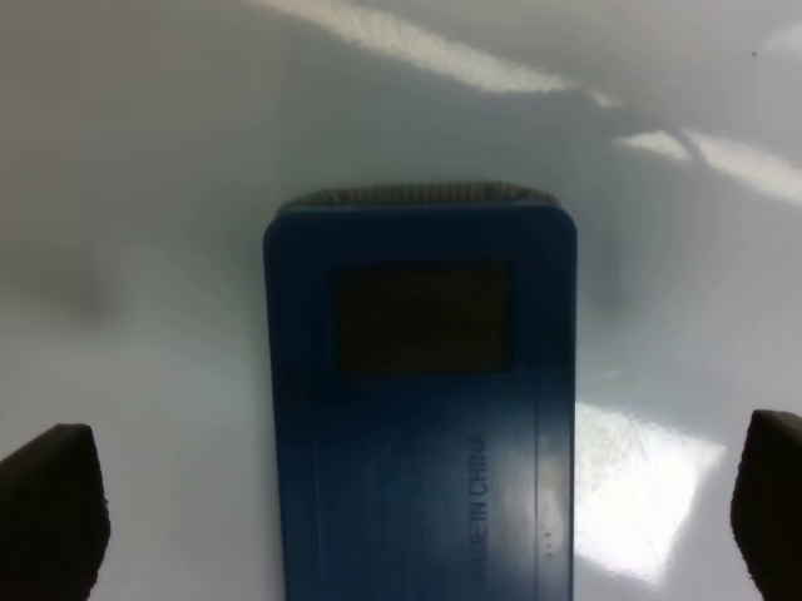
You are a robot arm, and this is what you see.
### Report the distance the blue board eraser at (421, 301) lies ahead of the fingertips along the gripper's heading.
About 0.023 metres

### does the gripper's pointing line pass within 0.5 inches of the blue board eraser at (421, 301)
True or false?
False

